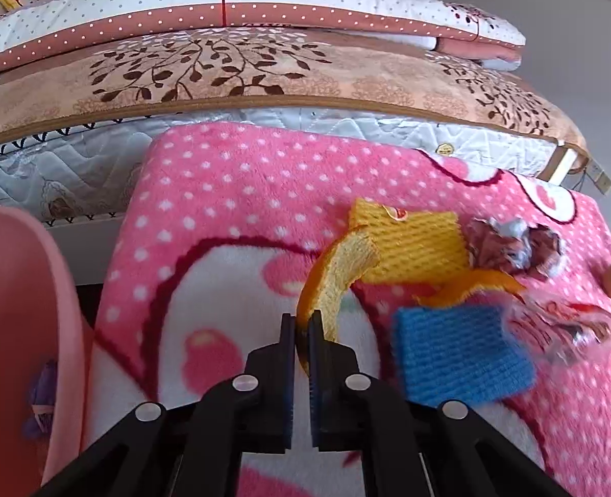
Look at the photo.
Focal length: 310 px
Input: How far off is the crumpled wrapper at (516, 244) from whoever took this picture (centimeters)? A rough figure will do. Leave out the unit.
Output: 16
Input: does the pink dotted blanket at (248, 190) exceed 30 cm in distance from the camera
(Y/N)
Output: N
Input: Could you estimate how far the quilted mattress at (44, 160) is from the camera (centimeters)? A rough figure will do. Leave out the unit.
Output: 32
Input: Find the depth of point (448, 326). Report lengths in centimeters. A rough figure will do. Leave out the unit.
Output: 15
Input: Does the camera see point (269, 58) at a greater distance than point (370, 152)? (Y/N)
Output: Y
Input: Let me know the depth of point (444, 107). Report lengths in centimeters. A rough figure will do. Leave out the unit.
Output: 45
Input: Estimate how far from the lens point (239, 260) is. Report lengths in centimeters. A rough figure will do. Leave out the unit.
Output: 17
Input: How far does the camera sit from point (120, 15) (centimeters)? A rough figure will do. Leave out the unit.
Output: 37
